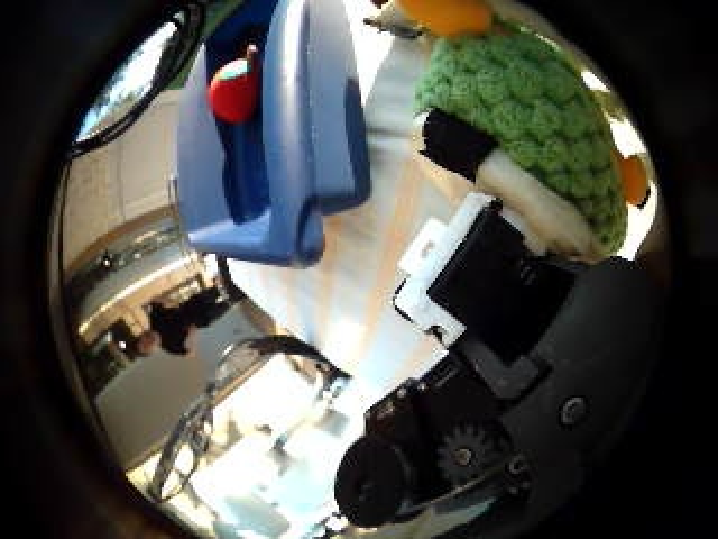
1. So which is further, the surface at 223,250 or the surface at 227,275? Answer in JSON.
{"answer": "surface at 227,275"}
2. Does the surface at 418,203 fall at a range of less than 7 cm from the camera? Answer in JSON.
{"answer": false}
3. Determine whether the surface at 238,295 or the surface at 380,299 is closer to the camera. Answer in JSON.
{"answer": "surface at 380,299"}
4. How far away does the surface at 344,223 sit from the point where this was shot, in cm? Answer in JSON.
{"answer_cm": 15.6}
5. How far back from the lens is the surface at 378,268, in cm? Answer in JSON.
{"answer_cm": 15.6}
